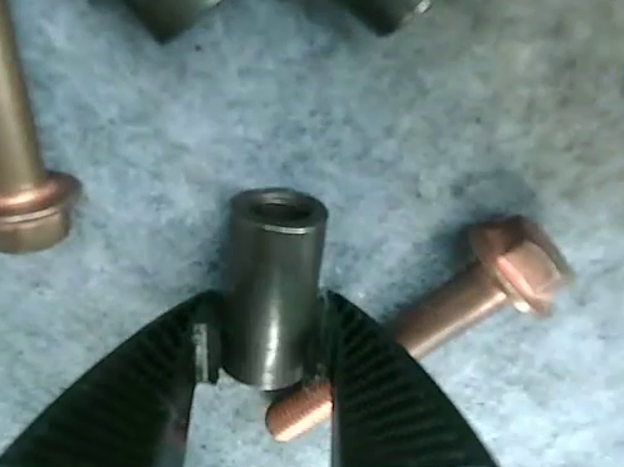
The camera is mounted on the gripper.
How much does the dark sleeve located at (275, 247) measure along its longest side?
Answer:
About 0.040 m
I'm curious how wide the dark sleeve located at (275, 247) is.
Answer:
About 0.018 m
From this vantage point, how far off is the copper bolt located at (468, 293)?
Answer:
About 0.103 m
